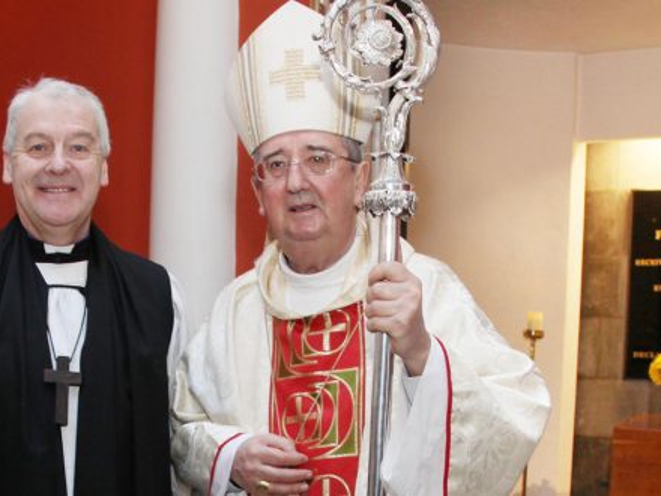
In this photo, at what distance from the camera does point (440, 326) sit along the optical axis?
2.80 metres

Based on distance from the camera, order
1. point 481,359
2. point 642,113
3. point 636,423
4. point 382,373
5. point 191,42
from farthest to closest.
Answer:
point 642,113, point 636,423, point 191,42, point 481,359, point 382,373

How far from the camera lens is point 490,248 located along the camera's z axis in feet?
28.3

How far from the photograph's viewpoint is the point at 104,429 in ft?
8.97

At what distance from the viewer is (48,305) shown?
2.80 metres

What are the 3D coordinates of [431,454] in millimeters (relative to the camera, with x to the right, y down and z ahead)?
(205, 418, 2515)

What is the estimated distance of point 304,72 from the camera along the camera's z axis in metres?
3.01

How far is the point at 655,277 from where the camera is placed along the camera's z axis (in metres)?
8.71

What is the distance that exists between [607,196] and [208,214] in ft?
18.0

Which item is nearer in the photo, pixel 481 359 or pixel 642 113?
pixel 481 359

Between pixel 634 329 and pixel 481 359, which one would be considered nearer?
pixel 481 359

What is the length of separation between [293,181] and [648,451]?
4.46m

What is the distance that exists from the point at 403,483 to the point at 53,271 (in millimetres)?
934

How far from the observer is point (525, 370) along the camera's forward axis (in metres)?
2.76

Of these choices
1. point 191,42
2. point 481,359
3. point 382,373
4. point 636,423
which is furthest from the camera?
point 636,423

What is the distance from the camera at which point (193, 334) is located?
10.4ft

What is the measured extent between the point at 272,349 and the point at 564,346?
5.75m

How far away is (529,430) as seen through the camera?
2.66 metres

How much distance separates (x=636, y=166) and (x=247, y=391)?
641 centimetres

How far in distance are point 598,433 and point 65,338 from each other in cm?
654

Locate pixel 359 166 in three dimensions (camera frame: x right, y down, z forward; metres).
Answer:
(0.07, -0.19, 2.90)

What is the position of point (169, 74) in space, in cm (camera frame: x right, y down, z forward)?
(-51, -55, 398)

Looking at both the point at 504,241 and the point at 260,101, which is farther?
the point at 504,241
